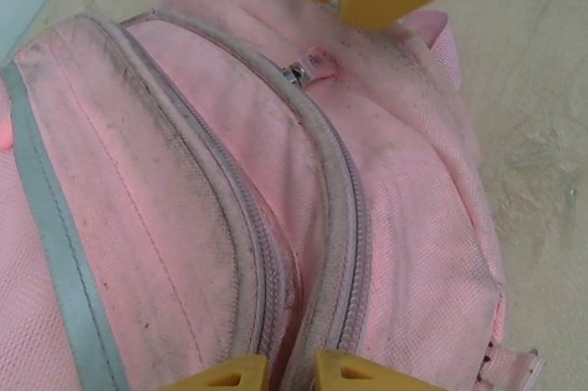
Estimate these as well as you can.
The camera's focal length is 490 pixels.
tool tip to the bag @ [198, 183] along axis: 4.9 cm.
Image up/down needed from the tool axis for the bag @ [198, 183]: Up.
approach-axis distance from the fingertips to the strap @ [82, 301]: 3.1 cm.
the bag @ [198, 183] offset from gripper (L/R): Left 2.4 cm.
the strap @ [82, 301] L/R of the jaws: Left.
